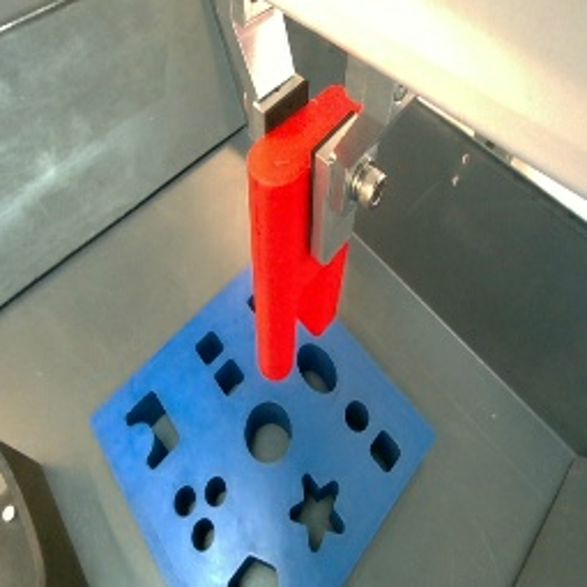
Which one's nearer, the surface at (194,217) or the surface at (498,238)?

the surface at (498,238)

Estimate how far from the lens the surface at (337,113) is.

approx. 0.132 m

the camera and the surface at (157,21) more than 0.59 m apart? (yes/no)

no

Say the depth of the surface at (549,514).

approx. 0.345 m

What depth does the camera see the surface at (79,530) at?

approx. 0.333 m

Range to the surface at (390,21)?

approx. 0.069 m

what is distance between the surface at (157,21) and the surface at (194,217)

approx. 0.184 m

